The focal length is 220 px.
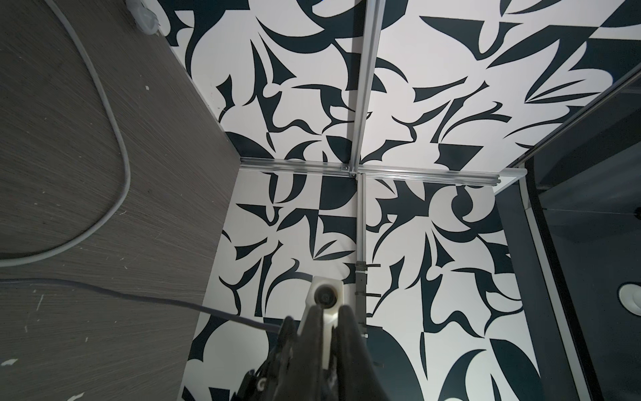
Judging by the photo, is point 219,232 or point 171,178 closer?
point 171,178

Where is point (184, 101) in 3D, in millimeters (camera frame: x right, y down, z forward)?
(-324, -197, 511)

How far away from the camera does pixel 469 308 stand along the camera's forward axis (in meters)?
0.663

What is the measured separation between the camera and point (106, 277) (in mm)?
355

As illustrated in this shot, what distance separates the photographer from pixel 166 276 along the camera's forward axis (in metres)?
0.483

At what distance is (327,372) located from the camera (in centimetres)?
6.6

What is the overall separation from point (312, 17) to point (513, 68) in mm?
427

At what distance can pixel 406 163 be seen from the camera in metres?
0.801

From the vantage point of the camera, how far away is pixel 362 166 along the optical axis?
82.7cm

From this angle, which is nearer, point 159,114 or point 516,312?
point 159,114

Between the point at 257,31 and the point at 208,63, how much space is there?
0.513 feet

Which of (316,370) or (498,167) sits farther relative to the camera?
(498,167)

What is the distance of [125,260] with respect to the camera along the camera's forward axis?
0.385 metres

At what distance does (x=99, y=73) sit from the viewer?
1.072 ft

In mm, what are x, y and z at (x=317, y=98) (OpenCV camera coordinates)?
(-23, -234, 592)

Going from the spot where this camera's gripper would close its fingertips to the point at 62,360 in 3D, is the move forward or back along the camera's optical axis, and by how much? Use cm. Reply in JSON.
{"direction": "forward", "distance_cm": 20.8}

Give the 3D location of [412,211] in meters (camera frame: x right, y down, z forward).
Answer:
(0.304, 0.061, 0.788)

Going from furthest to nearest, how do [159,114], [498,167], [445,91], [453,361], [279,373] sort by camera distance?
[498,167] → [453,361] → [445,91] → [159,114] → [279,373]

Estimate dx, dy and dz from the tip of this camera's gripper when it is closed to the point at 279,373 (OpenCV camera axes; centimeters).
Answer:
(-3.4, 7.2, 6.7)

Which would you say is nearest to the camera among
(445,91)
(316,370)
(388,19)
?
(316,370)

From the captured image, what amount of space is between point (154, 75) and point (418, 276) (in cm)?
81.4

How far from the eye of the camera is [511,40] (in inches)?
16.68

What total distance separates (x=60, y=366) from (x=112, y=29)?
0.453m

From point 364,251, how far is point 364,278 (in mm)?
77

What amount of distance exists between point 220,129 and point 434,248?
75.8 centimetres

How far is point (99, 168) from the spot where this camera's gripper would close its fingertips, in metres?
0.424

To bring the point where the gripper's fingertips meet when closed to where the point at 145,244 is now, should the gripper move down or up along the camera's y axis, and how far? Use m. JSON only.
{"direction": "down", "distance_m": 0.041}
